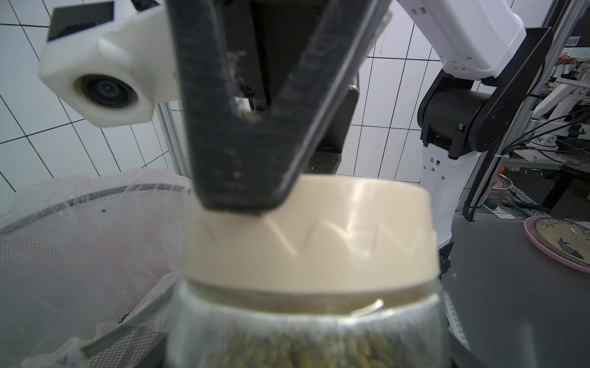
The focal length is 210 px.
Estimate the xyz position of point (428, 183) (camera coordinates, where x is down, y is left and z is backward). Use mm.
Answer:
(-2, -222, -342)

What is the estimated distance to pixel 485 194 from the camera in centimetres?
61.5

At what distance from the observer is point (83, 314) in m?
0.317

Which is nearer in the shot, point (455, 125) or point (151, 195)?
point (455, 125)

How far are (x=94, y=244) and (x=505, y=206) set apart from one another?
3.466 feet

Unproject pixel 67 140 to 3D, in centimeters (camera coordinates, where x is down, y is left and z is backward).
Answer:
(-8.7, 47.9, -47.0)

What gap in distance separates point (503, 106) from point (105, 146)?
0.775 metres

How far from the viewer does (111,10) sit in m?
0.099

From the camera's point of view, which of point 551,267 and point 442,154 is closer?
point 442,154

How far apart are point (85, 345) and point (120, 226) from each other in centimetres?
20.0

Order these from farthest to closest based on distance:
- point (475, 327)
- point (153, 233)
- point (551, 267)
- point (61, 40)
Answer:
point (551, 267)
point (475, 327)
point (153, 233)
point (61, 40)

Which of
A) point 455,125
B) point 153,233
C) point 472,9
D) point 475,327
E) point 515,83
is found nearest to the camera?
point 472,9

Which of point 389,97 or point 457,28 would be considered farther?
point 389,97

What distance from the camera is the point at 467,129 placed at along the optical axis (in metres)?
0.259

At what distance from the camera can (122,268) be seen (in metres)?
0.343

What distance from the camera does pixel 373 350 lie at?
0.045 metres

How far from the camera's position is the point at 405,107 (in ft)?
1.873

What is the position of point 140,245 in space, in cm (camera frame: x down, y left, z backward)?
(8.9, 24.0, -34.0)

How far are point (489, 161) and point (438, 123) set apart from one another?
437 millimetres

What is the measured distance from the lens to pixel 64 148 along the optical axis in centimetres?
46.7

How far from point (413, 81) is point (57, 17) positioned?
62.9cm

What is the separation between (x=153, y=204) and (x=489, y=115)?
1.501 feet

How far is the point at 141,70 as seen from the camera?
11.0cm
